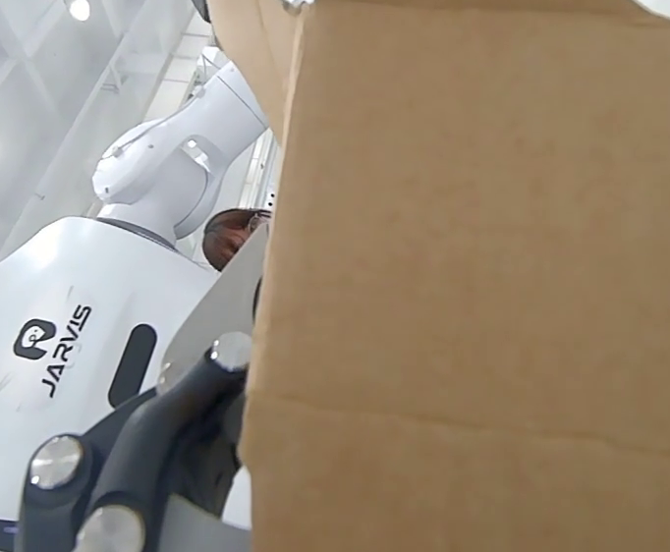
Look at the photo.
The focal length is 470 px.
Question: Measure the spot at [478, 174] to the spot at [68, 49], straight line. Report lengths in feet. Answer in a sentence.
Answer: In the real scene, the spot at [478, 174] and the spot at [68, 49] are separated by 19.2 feet, point to point.

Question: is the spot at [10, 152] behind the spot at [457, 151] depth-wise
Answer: yep

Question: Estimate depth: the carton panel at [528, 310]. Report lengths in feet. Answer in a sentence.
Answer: The carton panel at [528, 310] is at a depth of 0.2 feet.

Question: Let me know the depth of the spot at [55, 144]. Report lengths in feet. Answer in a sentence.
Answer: Looking through the camera, the spot at [55, 144] is about 15.1 feet away.

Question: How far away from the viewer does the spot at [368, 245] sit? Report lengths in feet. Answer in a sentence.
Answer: Relative to the camera, the spot at [368, 245] sits at a depth of 0.2 feet.

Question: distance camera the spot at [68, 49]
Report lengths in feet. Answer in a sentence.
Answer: The spot at [68, 49] lies at roughly 14.8 feet from the camera.

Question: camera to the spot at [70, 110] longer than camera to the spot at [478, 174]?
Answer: yep

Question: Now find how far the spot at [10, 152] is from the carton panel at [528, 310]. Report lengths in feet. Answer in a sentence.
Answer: Taking depth into account, the carton panel at [528, 310] and the spot at [10, 152] are 17.6 feet apart.

